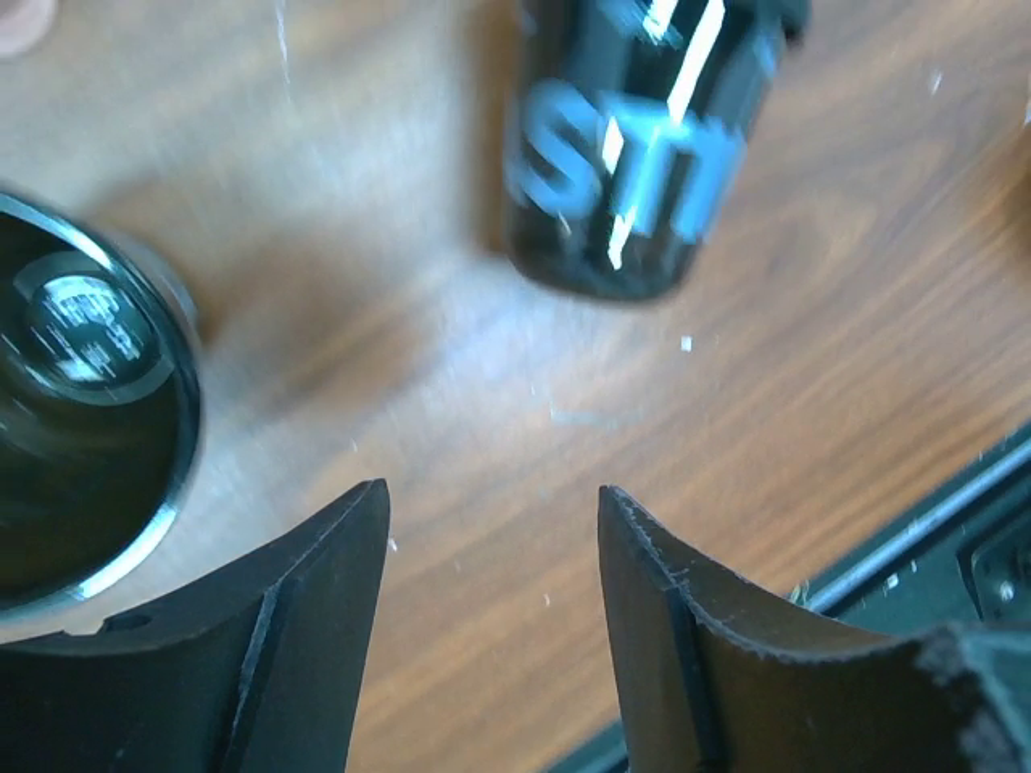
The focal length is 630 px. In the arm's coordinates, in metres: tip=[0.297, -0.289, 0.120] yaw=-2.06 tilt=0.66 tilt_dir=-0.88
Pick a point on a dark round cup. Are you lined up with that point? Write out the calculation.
Dark round cup: pixel (99, 321)
Going straight down, the gripper lands at: (425, 392)
Offset right in the picture: about -0.106 m
Offset up in the picture: about 0.032 m
Picture right, in the arm's axes = (cos(yaw), sin(yaw)) = (cos(-2.06), sin(-2.06)) = (-0.470, -0.883)
Picture up, in the arm's axes = (-sin(yaw), cos(yaw)) = (0.883, -0.470)
Move = offset right * picture right + offset up * picture up = -0.106 * (-0.470, -0.883) + 0.032 * (0.883, -0.470) = (0.078, 0.079) m
Target = tip + move = (0.297, -0.289) + (0.078, 0.079) = (0.375, -0.210) m
Length of the move = sqrt(0.078^2 + 0.079^2) = 0.111 m
Lined up (within 0.02 m)? 0.111 >= 0.02, so no
